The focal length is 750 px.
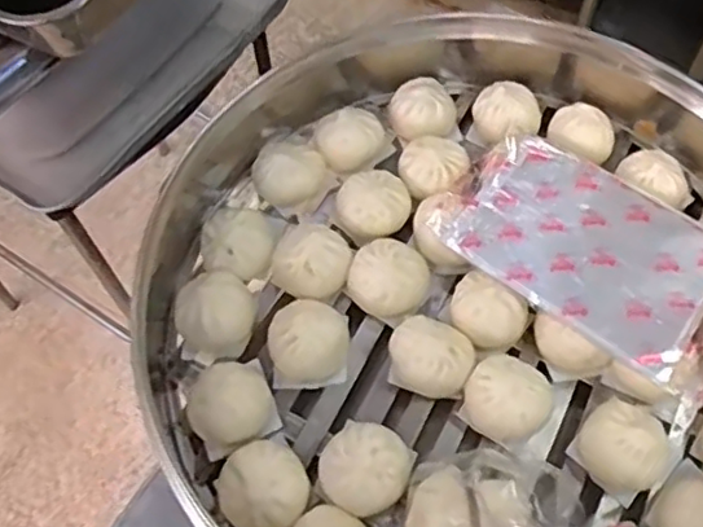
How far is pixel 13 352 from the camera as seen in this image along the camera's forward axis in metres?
1.756

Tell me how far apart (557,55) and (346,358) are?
407mm

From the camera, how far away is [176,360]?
652 mm

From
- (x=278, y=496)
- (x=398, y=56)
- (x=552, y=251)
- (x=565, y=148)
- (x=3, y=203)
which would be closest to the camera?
(x=278, y=496)

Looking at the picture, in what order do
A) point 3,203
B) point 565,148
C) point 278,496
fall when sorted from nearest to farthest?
point 278,496 → point 565,148 → point 3,203

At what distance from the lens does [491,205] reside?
0.649 metres

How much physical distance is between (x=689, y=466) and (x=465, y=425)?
176mm

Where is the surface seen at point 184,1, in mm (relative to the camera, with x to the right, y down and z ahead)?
(-206, -324, 915)

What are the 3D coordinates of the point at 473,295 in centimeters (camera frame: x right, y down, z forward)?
(10.2, 2.6, 62.3)

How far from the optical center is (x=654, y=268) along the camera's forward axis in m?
0.618

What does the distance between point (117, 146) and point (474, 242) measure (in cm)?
47.5

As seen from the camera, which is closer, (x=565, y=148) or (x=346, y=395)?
(x=346, y=395)

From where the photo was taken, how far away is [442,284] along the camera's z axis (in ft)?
2.218

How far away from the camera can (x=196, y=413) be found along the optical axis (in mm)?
590

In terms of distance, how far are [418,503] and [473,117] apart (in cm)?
39.0

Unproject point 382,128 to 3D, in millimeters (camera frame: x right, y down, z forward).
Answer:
(31, -133, 732)

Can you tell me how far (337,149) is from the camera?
2.344 ft

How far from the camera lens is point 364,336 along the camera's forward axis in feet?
2.168

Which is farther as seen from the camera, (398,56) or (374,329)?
(398,56)

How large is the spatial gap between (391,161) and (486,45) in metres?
0.177

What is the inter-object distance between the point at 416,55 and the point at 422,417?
0.398 m

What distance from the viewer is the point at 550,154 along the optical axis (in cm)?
68.1

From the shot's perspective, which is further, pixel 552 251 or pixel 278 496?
pixel 552 251
